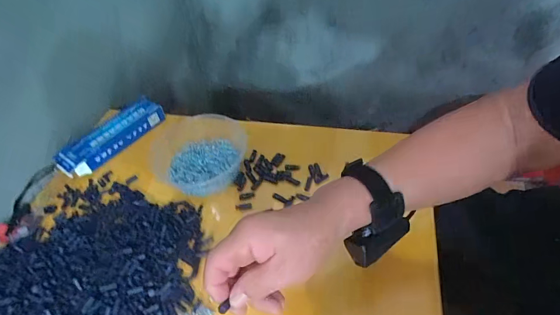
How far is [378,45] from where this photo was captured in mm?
815

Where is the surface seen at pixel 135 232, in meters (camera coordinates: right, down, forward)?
(-0.194, 0.100, 0.460)

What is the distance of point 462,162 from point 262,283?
0.22 metres

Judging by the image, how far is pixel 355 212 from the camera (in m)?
0.32

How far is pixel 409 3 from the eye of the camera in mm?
686

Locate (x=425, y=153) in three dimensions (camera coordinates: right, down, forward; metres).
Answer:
(0.146, -0.004, 0.345)

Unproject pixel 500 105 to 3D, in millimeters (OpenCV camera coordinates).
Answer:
(213, -50, 332)

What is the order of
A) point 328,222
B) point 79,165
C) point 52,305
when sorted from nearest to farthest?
1. point 328,222
2. point 52,305
3. point 79,165

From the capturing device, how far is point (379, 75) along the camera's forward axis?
910 mm

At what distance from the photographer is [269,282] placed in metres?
0.29

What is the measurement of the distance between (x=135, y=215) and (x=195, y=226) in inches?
3.48

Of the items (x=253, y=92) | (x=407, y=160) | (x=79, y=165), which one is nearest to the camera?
(x=407, y=160)

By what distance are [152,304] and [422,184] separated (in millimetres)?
330

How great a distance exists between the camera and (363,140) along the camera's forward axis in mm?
574

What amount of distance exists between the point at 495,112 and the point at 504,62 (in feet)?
2.00

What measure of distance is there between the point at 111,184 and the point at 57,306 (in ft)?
0.65

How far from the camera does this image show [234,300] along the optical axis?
29.2 centimetres

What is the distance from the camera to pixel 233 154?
0.54 meters

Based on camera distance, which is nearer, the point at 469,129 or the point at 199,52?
the point at 469,129

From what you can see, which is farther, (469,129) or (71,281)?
(71,281)

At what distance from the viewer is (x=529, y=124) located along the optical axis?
0.32 m

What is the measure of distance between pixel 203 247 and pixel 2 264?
267 millimetres

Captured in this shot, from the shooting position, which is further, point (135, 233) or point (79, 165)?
point (79, 165)
